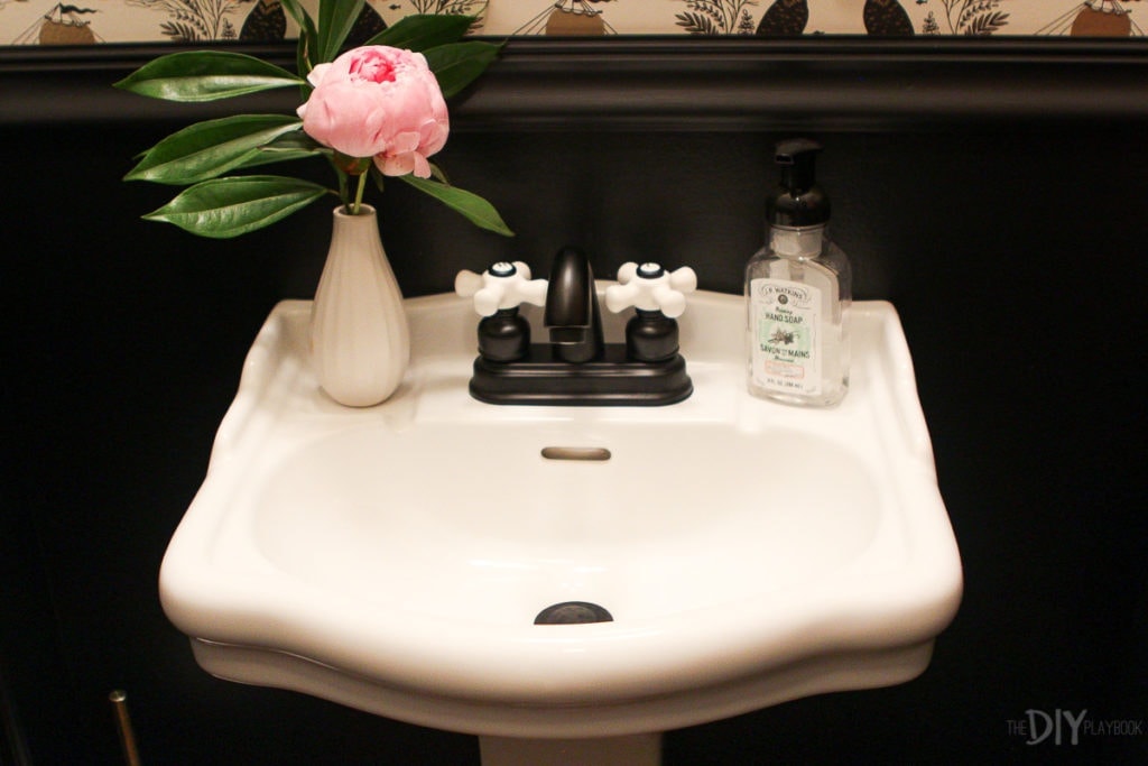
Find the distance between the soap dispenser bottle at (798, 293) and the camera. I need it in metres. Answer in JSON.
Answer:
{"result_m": 1.18}
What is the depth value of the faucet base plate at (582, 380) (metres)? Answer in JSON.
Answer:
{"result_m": 1.23}
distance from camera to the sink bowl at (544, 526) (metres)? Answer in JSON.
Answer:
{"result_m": 1.24}
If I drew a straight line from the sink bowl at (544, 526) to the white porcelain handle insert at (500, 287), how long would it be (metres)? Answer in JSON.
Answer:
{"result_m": 0.18}
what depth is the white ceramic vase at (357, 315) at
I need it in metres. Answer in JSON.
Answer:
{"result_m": 1.20}
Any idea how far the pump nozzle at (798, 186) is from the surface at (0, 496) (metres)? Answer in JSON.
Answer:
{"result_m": 0.70}
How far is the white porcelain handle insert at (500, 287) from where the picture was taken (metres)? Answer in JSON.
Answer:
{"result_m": 1.22}
